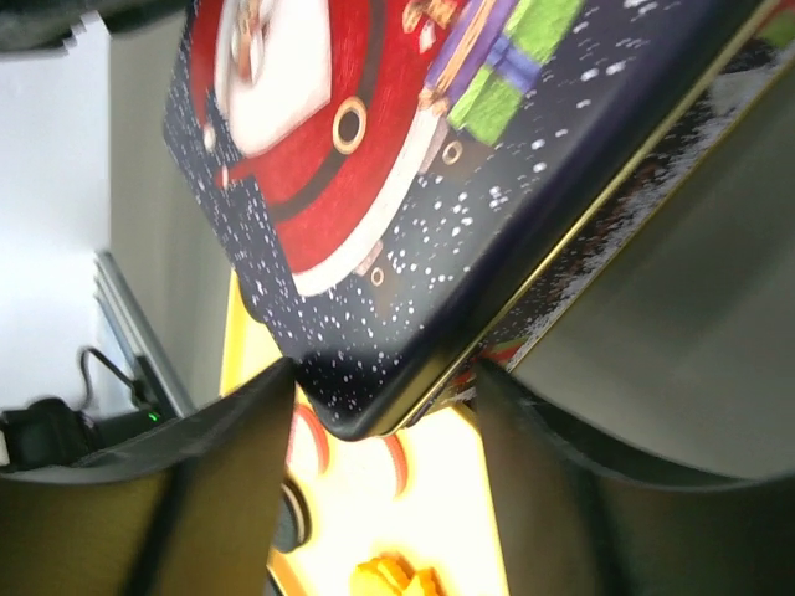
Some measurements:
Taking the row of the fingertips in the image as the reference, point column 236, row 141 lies above it.
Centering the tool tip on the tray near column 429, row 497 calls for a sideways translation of 2 centimetres to the right.
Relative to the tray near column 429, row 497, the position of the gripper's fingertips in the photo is higher.
